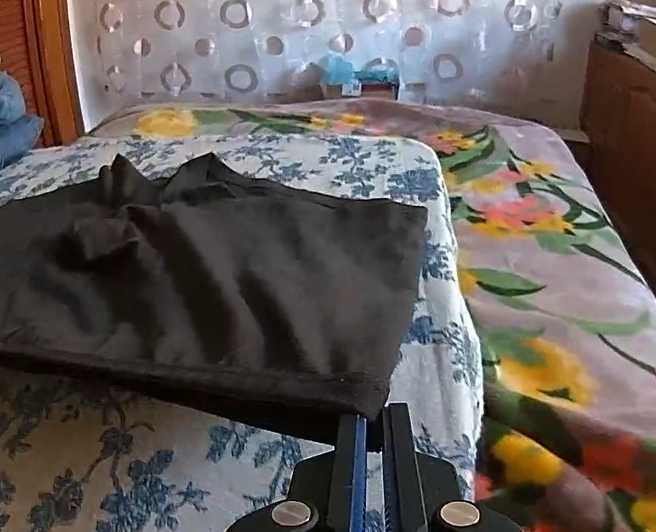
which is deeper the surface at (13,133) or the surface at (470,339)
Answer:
the surface at (13,133)
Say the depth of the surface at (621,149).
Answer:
159.3 centimetres
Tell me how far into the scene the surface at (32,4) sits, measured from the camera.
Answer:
109.2 centimetres
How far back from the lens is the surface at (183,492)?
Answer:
19.5 centimetres
